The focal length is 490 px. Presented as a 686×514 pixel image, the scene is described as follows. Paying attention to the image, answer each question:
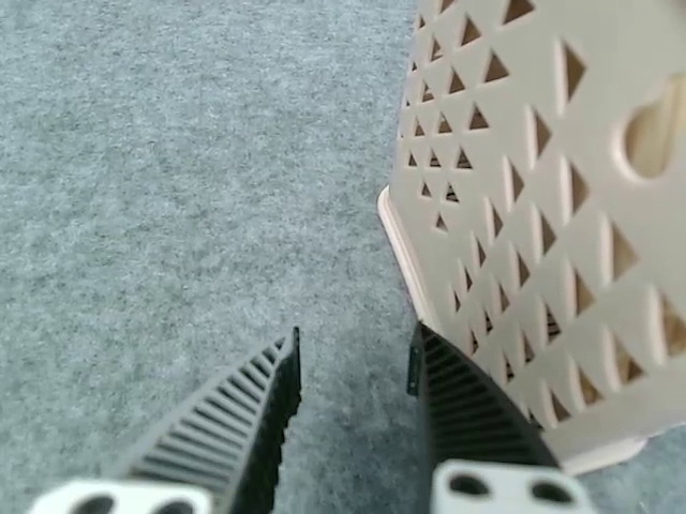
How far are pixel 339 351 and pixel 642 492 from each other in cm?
11.5

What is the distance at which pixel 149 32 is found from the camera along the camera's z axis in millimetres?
248

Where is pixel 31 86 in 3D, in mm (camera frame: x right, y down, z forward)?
(-137, -75, 223)

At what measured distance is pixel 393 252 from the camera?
19.9 centimetres

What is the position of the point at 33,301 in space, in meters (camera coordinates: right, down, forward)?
(-0.107, 0.018, 0.176)

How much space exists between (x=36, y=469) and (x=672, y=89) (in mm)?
187

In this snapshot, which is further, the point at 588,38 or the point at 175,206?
the point at 175,206

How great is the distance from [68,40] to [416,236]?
19.8 centimetres

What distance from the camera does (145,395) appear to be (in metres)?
0.166

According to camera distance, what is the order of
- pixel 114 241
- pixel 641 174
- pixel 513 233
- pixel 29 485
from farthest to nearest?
1. pixel 114 241
2. pixel 29 485
3. pixel 513 233
4. pixel 641 174

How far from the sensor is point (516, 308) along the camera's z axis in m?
0.120

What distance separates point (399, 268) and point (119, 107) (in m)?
0.145

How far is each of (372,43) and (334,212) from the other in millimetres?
110

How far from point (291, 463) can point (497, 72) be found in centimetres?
13.1

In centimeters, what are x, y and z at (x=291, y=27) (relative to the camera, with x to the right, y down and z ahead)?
(-2.2, -11.9, 26.0)

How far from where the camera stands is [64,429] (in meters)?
0.158

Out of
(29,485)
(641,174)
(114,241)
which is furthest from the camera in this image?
(114,241)

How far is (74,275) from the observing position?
182 mm

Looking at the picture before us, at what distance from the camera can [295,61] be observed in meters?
0.248

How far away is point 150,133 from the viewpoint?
0.216m

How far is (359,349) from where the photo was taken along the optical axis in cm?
18.0

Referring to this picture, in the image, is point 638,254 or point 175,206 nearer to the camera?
point 638,254
